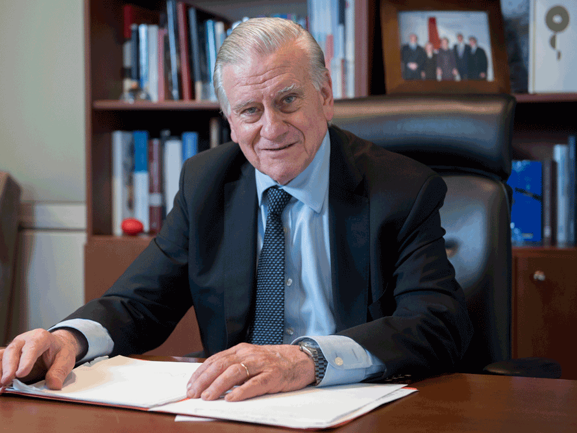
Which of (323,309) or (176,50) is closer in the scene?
(323,309)

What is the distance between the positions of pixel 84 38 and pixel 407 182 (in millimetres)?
1638

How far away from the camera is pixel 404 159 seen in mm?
1331

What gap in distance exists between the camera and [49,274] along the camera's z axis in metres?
2.52

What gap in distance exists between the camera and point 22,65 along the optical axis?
8.47 ft

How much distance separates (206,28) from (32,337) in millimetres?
1583

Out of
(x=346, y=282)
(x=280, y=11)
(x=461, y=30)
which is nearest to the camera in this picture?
(x=346, y=282)

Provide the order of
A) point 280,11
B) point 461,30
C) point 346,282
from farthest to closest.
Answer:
1. point 280,11
2. point 461,30
3. point 346,282

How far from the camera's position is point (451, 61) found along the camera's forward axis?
2.02m

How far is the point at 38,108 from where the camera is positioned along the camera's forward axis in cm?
257

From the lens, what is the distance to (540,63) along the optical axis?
1952mm

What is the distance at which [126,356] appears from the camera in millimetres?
1074

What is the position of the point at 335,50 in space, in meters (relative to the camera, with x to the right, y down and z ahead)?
(0.16, -0.56, 2.07)

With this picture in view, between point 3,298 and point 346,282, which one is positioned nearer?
point 346,282

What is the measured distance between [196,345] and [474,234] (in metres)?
1.15

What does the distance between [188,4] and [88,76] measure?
18.3 inches

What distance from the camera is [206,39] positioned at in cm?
223

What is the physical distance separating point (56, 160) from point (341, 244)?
5.71ft

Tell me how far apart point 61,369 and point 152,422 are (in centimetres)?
25

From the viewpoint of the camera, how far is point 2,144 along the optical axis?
2633 millimetres

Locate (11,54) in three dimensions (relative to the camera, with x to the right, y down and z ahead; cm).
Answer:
(-117, -69, 259)

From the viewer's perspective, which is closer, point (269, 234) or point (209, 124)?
point (269, 234)

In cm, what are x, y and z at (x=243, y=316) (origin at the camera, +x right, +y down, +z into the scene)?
(-9, 20, 123)
